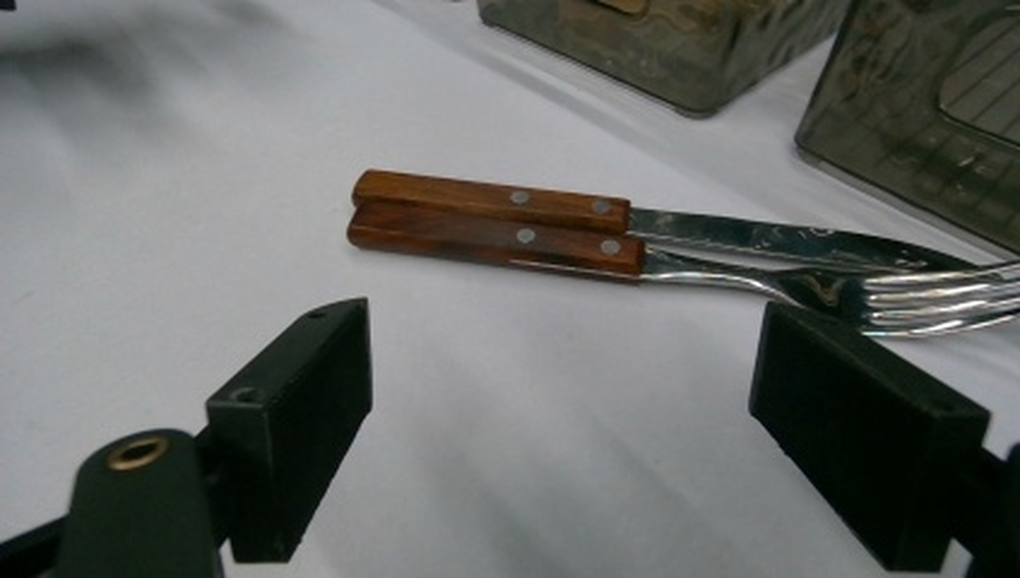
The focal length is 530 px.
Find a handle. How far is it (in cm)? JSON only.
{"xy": [410, 229], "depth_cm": 17.1}
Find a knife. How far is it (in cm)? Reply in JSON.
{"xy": [561, 210], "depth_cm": 17.0}
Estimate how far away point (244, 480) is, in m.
0.063
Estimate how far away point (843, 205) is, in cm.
17.7
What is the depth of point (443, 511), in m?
0.123
